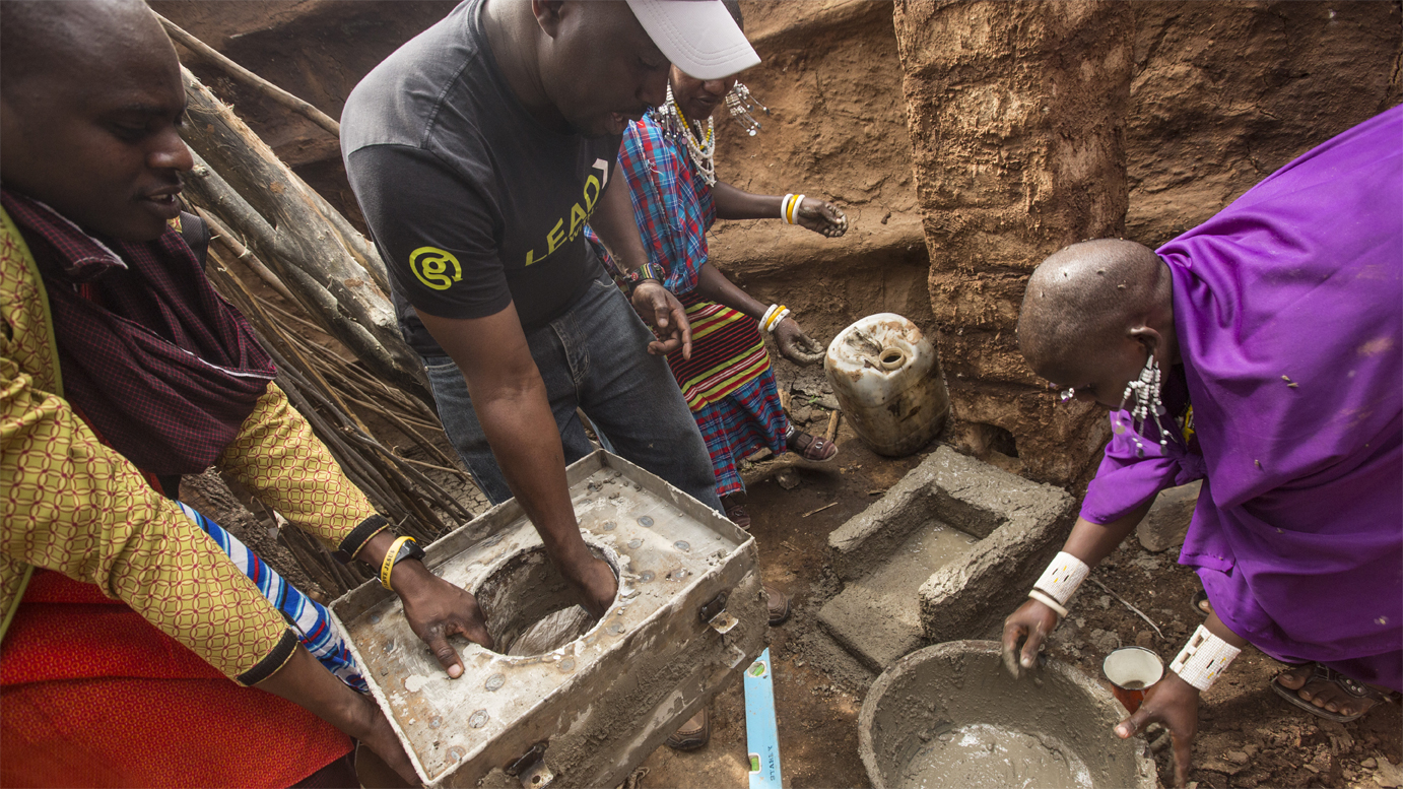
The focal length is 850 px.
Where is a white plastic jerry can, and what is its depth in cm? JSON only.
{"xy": [888, 384], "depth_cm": 226.6}
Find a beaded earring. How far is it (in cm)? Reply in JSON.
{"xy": [1145, 402], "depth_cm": 111.2}
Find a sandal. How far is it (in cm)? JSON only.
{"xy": [1339, 682], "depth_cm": 145.2}
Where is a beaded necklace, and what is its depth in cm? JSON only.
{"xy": [690, 138], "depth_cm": 203.0}
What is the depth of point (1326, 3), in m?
2.018
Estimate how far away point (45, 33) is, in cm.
77.8
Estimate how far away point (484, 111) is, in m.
1.129
